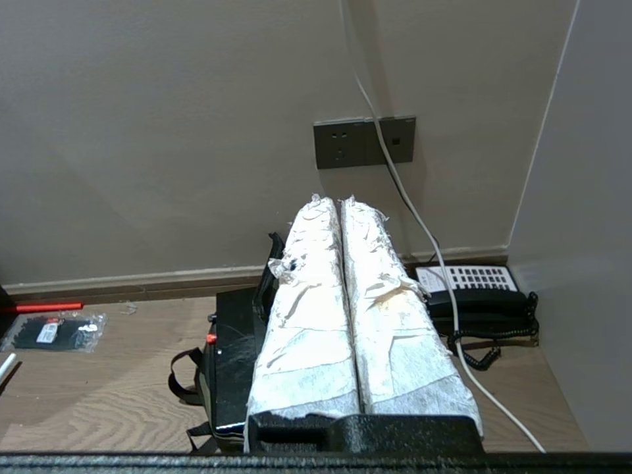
- If you stretched a string from the spot at column 205, row 89 straight to the case near column 230, row 335, how long would it be?
- approx. 0.408 metres
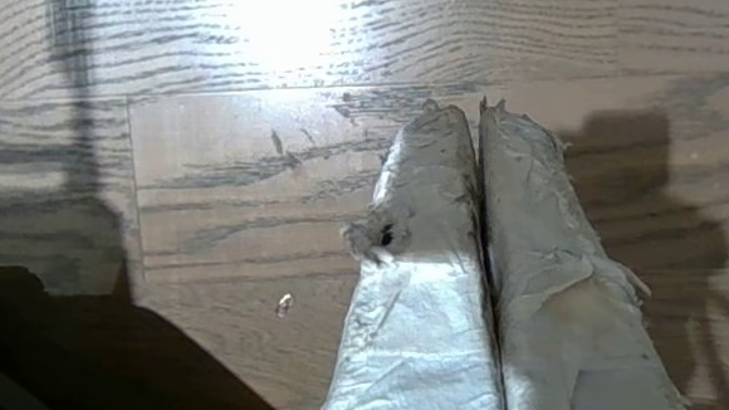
- If you stretched a string from the spot at column 361, row 69 straight to the spot at column 181, row 196, how long would it be?
- approx. 0.149 metres
